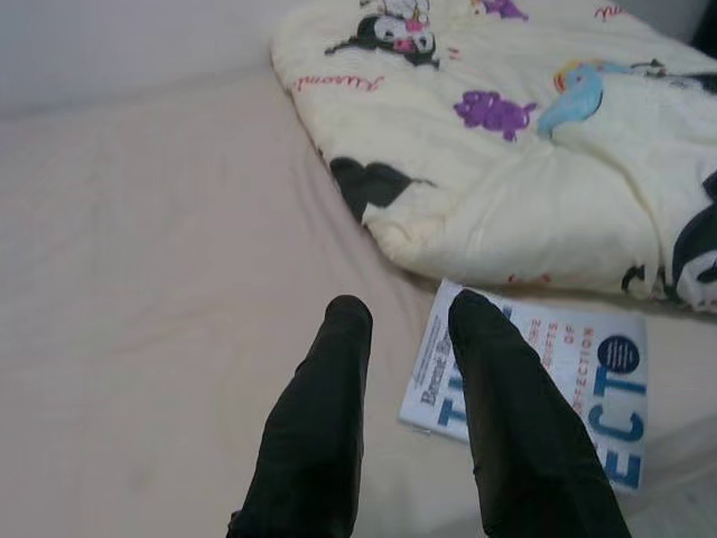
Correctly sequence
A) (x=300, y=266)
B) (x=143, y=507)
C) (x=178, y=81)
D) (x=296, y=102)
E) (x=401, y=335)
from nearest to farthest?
1. (x=143, y=507)
2. (x=401, y=335)
3. (x=300, y=266)
4. (x=296, y=102)
5. (x=178, y=81)

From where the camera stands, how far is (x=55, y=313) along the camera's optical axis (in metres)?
0.534

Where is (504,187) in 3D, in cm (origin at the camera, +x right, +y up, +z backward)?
(14.5, 8.4, -46.8)

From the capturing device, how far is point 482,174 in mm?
561

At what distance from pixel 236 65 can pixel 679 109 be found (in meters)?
0.763

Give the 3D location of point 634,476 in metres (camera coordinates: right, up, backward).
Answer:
(0.216, -0.164, -0.361)

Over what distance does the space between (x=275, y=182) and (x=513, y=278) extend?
1.208 ft

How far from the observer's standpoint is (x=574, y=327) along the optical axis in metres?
0.425

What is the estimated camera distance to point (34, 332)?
517 mm

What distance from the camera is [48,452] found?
424mm

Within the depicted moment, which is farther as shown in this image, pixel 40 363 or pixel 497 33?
pixel 497 33

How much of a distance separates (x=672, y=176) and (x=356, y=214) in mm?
324

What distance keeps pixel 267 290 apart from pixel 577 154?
1.203 ft

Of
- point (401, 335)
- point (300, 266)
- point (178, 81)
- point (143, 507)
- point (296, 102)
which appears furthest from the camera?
point (178, 81)

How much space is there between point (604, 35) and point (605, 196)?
0.542m

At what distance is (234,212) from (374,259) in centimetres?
21.6

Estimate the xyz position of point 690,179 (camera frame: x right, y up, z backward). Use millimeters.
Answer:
(301, 82, -416)

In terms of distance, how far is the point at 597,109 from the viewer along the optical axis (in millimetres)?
489

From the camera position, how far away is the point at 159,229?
61.6 centimetres

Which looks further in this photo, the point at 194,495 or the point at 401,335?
the point at 401,335

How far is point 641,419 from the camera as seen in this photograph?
0.374m

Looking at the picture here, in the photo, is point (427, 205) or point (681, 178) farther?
point (427, 205)

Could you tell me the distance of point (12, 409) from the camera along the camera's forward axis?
45.5cm
